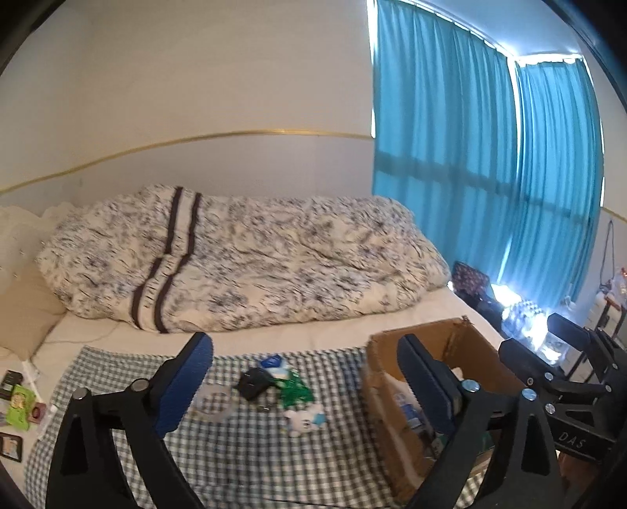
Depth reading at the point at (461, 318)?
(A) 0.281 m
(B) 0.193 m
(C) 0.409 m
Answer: (C)
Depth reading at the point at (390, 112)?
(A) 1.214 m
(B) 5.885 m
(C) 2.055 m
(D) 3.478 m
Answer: (A)
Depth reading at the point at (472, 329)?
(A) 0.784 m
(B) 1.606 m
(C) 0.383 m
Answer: (C)
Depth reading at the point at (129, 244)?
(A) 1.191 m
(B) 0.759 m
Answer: (B)
